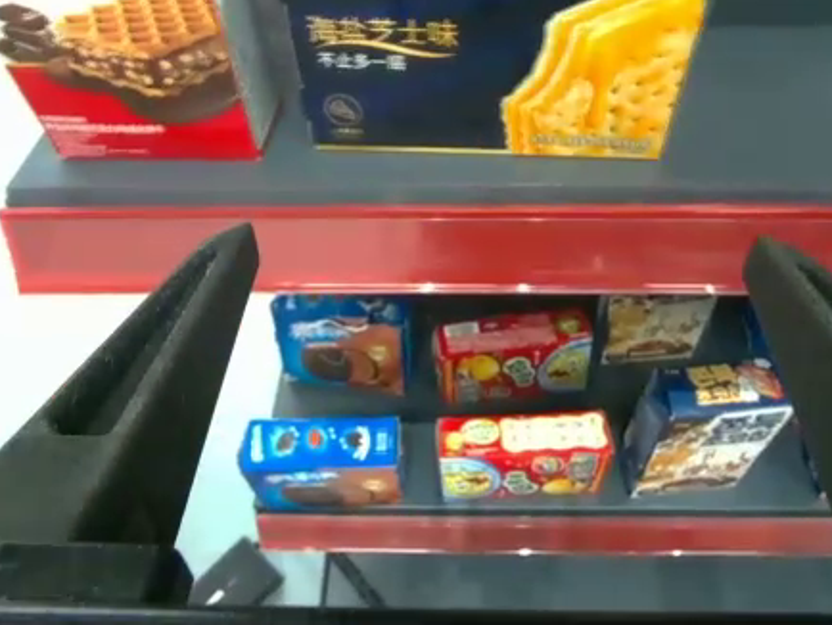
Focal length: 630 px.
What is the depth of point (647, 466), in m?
0.534
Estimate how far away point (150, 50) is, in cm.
24.5
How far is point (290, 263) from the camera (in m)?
0.283
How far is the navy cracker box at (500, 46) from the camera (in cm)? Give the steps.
Physical span ≈ 15.3 cm
Endpoints: (296, 46), (693, 46)
Apparent span = 693 - 296 = 397 px
Distance from the camera = focal length · physical span / apparent span = 630 · 15.3 / 397 = 24.3 cm
